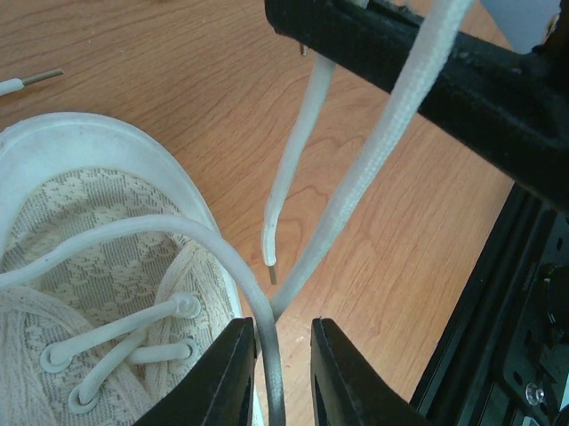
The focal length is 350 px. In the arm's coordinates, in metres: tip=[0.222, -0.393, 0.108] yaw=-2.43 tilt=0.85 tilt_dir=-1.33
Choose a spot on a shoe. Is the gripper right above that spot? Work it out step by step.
Shoe: pixel (108, 327)
Spot straight below the gripper: (283, 339)
Error right in the picture: about -0.044 m
Error up in the picture: about 0.002 m
Picture right, in the arm's axes = (cos(yaw), sin(yaw)) = (cos(-2.43), sin(-2.43)) = (-0.757, -0.653)
Picture up, in the arm's axes = (-sin(yaw), cos(yaw)) = (0.653, -0.757)
Move = error right * picture right + error up * picture up = -0.044 * (-0.757, -0.653) + 0.002 * (0.653, -0.757) = (0.035, 0.027) m
New position = tip + move = (0.222, -0.393) + (0.035, 0.027) = (0.257, -0.366) m
Distance to move = sqrt(0.035^2 + 0.027^2) = 0.044 m
Lined up (within 0.02 m)? 0.044 >= 0.02, so no
